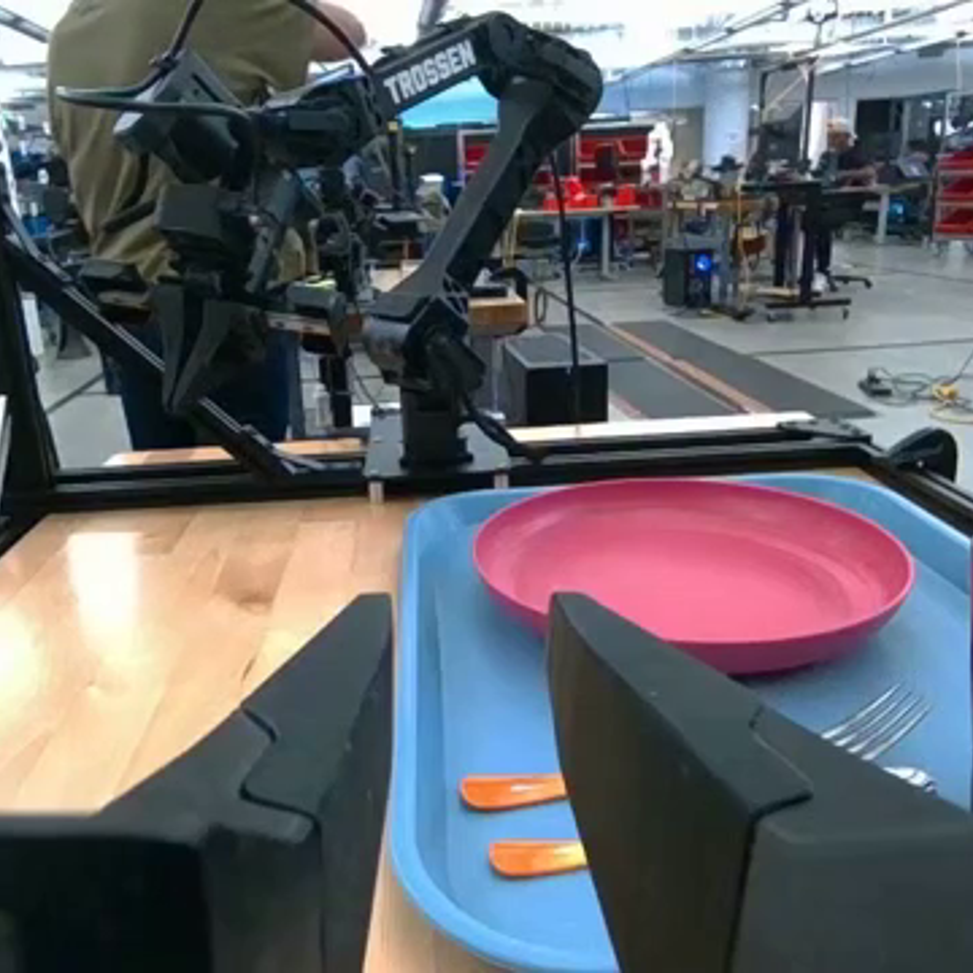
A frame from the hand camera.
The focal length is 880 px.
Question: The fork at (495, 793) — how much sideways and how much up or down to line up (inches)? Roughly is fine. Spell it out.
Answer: one inch to the right; seven inches down

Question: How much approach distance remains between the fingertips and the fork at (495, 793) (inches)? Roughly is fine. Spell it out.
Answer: eight inches

